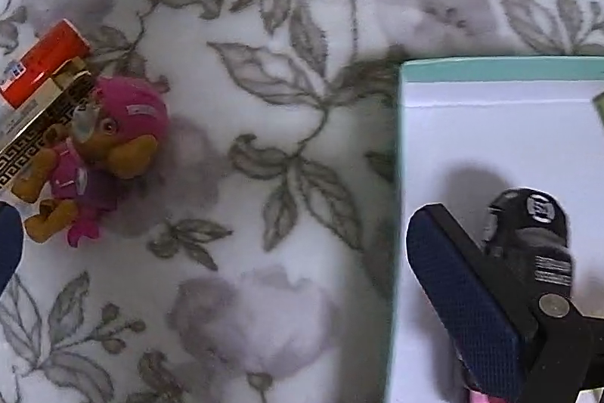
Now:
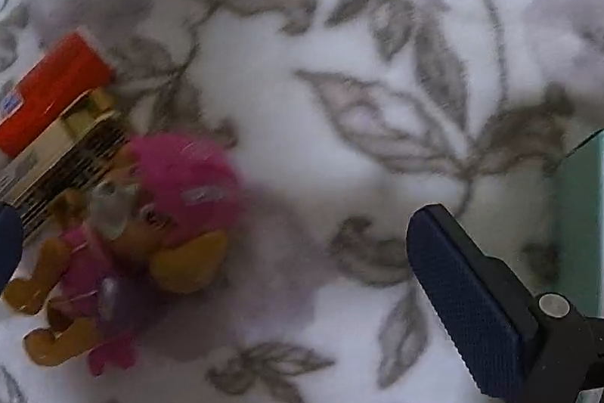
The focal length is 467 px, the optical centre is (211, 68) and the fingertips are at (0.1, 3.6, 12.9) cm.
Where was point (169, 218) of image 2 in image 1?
[120, 127]
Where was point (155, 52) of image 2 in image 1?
[116, 35]
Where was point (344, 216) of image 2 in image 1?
[237, 134]
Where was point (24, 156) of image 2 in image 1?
[26, 104]
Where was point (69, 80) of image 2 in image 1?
[57, 53]
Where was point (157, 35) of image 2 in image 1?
[117, 24]
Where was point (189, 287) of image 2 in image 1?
[132, 173]
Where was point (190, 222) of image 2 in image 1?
[131, 127]
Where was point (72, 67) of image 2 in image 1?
[60, 44]
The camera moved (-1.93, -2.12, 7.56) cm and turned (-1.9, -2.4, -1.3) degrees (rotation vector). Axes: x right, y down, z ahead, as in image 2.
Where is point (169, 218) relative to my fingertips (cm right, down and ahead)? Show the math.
Same point in image 1: (120, 127)
Lens distortion: small
With the camera's turn undone = (120, 127) rotated by (1.9, 2.4, 1.3) degrees = (139, 109)
Disparity in y = 109 - 218 = -109 px
Pixels from centre = 109 - 68 = 41 px
Depth = (focal length * move down - pixels from centre * move ahead) / disparity = (467 * (-2.12) - 41 * 7.56) / (-109) = (-990.04 - 309.96) / (-109) = -1300 / (-109) = 11.9 cm
Right of the camera ~ -1.1 cm
Down from the camera ~ 4.0 cm
Offset = (right, down, depth) - fingertips = (-1.1, 4.0, 11.9) - (0.1, 3.6, 12.9) = (-1.2, 0.4, -1.0) cm
Between the fingers? yes
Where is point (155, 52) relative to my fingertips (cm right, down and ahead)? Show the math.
Same point in image 1: (116, 35)
Lens distortion: small
With the camera's turn undone = (116, 35) rotated by (1.9, 2.4, 1.3) degrees = (137, 18)
Disparity in y = 18 - 52 = -34 px
Pixels from centre = 18 - 68 = -50 px
Depth = (focal length * move down - pixels from centre * move ahead) / disparity = (467 * (-2.12) - (-50) * 7.56) / (-34) = (-990.04 - (-378)) / (-34) = -612.04 / (-34) = 18.0 cm
Right of the camera = (x - centre x) * depth / focal length = (155 - 211) * 18.0 / 467 = -2.2 cm
Down from the camera = (y - centre y) * depth / focal length = (52 - 68) * 18.0 / 467 = -0.6 cm
Offset = (right, down, depth) - fingertips = (-2.2, -0.6, 18.0) - (0.1, 3.6, 12.9) = (-2.3, -4.2, 5.1) cm
Between the fingers? no
